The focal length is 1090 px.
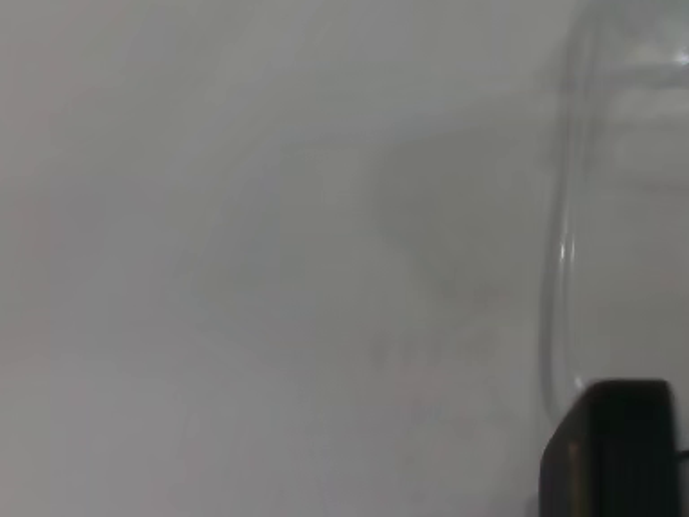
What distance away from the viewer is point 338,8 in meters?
0.423

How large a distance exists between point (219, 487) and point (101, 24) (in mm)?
197

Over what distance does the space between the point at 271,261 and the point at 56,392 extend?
0.296 feet

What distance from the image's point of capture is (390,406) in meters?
0.367

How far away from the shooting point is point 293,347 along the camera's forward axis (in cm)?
38.2

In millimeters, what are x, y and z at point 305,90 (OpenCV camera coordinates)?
(-15, -64, 414)

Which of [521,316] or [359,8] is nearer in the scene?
[521,316]

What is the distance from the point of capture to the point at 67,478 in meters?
0.385

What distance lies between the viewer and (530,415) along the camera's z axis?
1.162ft

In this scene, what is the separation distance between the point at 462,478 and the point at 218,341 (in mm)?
100

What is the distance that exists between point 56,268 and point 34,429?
6.1 cm

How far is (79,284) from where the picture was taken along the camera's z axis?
0.409 m

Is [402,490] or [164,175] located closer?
[402,490]

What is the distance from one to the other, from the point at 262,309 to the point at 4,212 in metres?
0.115

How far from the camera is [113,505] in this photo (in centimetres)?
37.8

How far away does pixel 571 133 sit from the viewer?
0.382 metres

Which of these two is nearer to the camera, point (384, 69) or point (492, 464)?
point (492, 464)

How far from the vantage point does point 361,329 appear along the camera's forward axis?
37.8 cm

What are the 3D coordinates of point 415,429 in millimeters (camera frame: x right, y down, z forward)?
(24, 57, 362)

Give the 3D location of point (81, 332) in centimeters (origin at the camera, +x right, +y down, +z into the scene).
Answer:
(-9.6, 2.7, 40.3)
